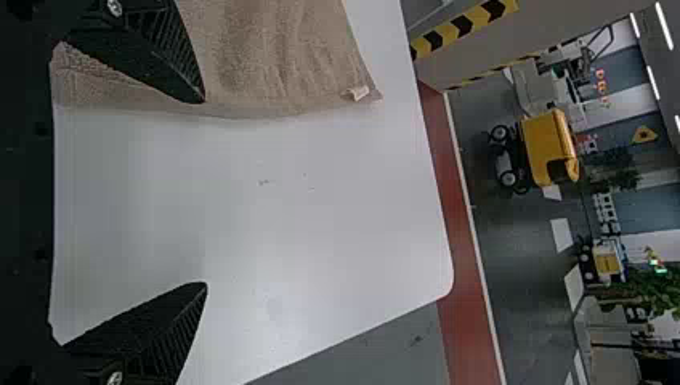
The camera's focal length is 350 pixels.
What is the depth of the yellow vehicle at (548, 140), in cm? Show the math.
Physical size ~ 71.4 cm
Edge pixels: (542, 115), (558, 182)
Apparent size = sqrt((558 - 542)**2 + (182 - 115)**2) = 69 px
Depth = focal length * physical size / apparent size = 350 * 71.4 / 69 = 362.2 cm
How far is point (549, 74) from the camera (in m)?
5.61
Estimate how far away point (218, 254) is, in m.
0.23
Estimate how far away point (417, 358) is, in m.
1.84
